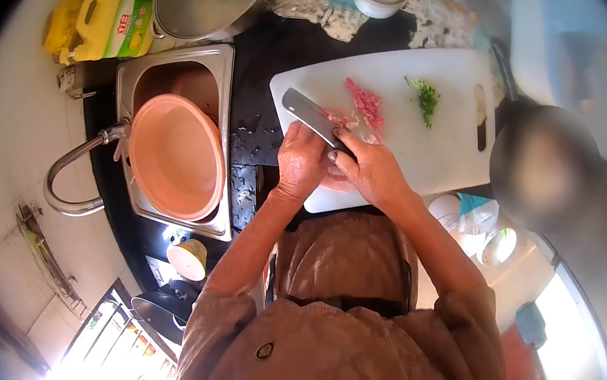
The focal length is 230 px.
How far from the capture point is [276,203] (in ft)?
1.22

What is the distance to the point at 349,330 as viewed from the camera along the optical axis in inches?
8.73

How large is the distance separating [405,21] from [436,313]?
1.601 feet

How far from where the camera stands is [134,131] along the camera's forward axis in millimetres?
482

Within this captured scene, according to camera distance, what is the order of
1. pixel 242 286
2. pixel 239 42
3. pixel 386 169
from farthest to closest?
pixel 239 42 → pixel 242 286 → pixel 386 169

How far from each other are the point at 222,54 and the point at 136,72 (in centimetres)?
26.9

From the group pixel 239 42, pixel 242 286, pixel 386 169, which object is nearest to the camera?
pixel 386 169

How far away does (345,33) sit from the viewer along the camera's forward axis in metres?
0.34

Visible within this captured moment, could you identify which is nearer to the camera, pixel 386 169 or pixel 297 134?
pixel 386 169

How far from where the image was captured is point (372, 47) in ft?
1.13

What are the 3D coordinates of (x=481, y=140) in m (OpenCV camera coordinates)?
(0.369, -0.108, 0.364)

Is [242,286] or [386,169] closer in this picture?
[386,169]

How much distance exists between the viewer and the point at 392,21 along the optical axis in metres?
0.31

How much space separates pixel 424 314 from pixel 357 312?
103 mm

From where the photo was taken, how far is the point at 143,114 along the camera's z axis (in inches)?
18.00

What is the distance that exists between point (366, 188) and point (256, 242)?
185mm

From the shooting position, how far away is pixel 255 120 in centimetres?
43.7

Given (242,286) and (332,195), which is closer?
(242,286)

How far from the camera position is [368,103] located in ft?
1.22

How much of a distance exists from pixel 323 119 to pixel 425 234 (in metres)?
0.24

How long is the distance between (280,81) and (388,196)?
27.7 centimetres

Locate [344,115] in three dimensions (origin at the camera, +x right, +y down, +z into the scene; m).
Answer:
(0.073, -0.134, 0.394)

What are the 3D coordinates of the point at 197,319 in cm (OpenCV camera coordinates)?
(-14.8, 17.6, 25.6)
